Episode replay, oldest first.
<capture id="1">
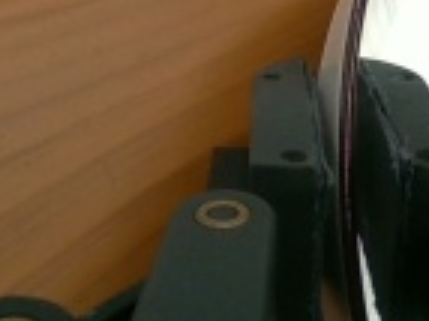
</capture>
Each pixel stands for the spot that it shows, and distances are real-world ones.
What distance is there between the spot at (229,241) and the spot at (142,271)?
1.9 inches.
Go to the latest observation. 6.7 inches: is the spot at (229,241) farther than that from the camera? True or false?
False.
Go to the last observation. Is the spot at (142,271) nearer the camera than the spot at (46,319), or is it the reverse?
The spot at (46,319).
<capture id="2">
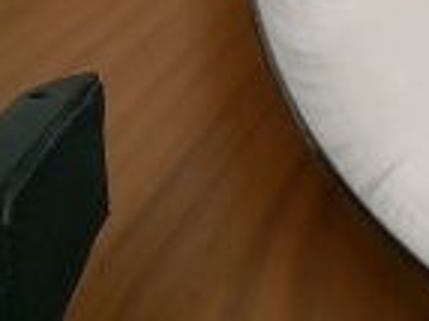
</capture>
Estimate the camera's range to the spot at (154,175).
5.8 inches.
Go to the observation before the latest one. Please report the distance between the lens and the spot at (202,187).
4.8 inches.
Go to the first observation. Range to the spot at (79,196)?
4.4 inches.
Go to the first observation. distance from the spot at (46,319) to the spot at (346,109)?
2.0 inches.
